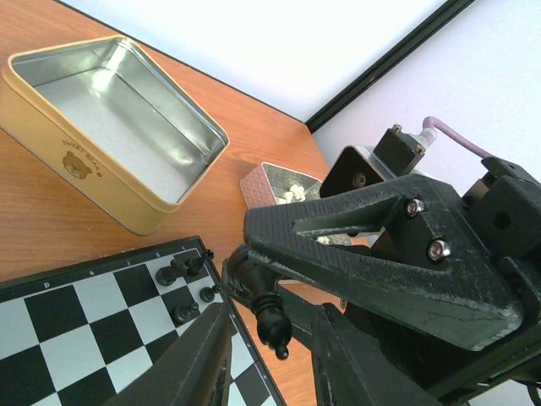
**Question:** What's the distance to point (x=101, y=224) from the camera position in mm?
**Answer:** 302 mm.

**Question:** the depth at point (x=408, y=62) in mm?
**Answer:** 796 mm.

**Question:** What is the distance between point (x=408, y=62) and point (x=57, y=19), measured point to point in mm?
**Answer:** 727 mm.

